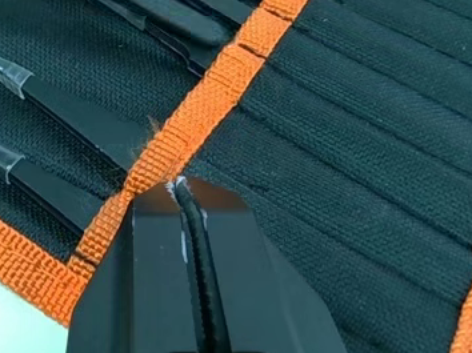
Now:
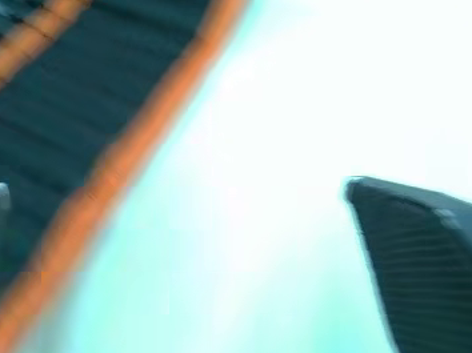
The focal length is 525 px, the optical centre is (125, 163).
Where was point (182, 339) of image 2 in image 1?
out of view
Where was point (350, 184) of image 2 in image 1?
out of view
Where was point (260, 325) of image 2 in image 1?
out of view
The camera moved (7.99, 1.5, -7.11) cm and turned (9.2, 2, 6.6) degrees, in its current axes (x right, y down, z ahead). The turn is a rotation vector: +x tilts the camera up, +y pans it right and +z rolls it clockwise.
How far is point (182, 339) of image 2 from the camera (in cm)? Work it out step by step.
Match in image 1: out of view, so can't triangulate
Estimated depth ≈ 13.0 cm
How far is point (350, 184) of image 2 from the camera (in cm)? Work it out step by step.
Match in image 1: out of view, so can't triangulate
Estimated depth ≈ 10.3 cm
